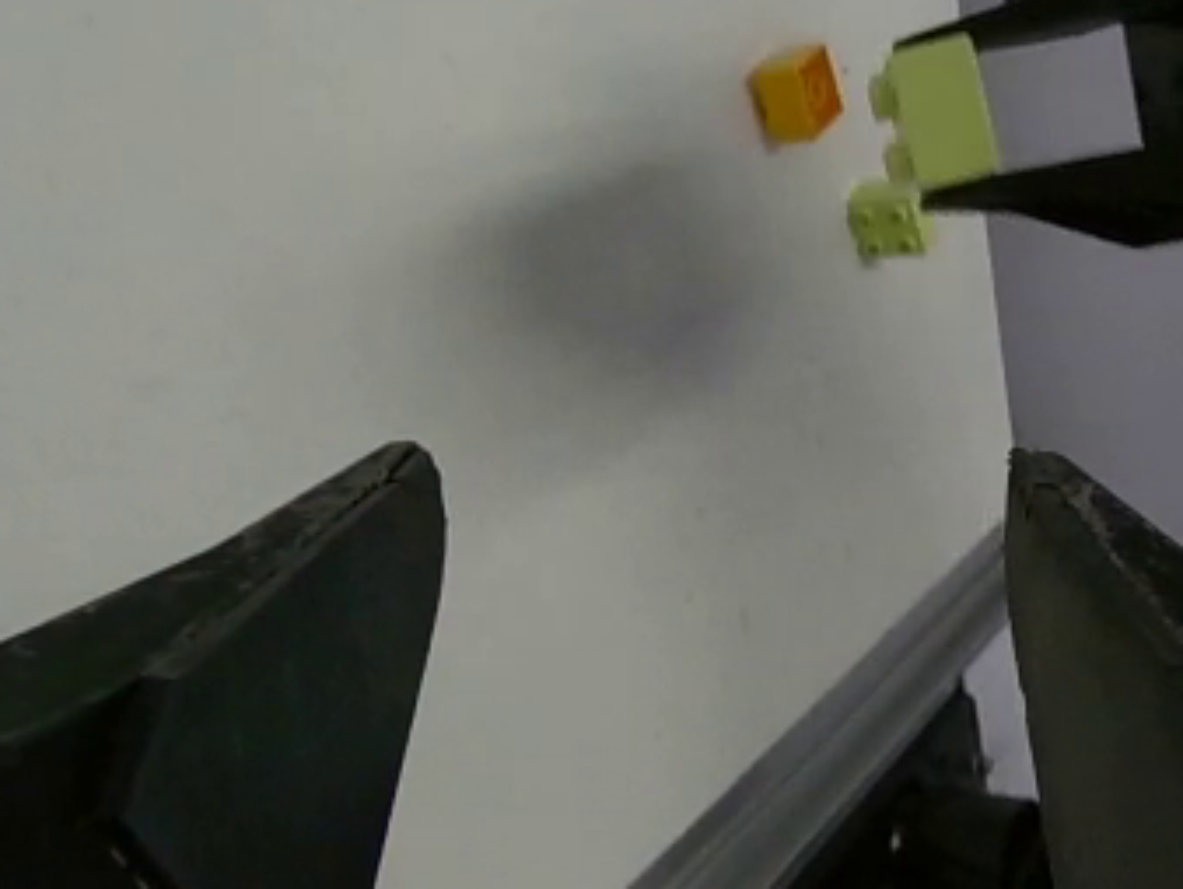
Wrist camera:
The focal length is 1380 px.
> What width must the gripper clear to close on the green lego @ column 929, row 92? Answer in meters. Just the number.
0.022
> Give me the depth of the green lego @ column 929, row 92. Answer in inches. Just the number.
12.3
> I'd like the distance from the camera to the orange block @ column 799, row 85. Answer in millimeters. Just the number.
555
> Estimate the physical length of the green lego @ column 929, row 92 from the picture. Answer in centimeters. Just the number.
3.2
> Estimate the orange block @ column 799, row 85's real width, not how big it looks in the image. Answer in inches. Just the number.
1.5
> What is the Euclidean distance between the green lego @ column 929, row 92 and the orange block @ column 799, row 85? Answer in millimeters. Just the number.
248
